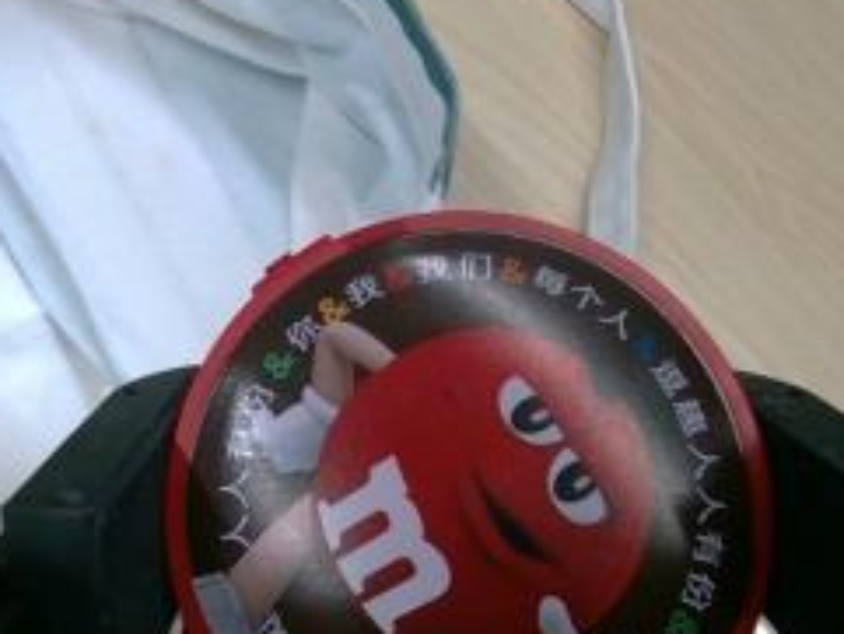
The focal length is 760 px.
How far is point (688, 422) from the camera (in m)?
0.079
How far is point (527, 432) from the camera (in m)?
0.078
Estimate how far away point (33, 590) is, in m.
0.066
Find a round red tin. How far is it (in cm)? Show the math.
Position in the image: (464, 506)
Opposite edges: (169, 497), (768, 497)
Apparent size = 768 - 169 = 599 px
Physical size ≈ 6.2 cm
Depth = focal length × physical size / apparent size = 760 × 6.2 / 599 = 7.9 cm
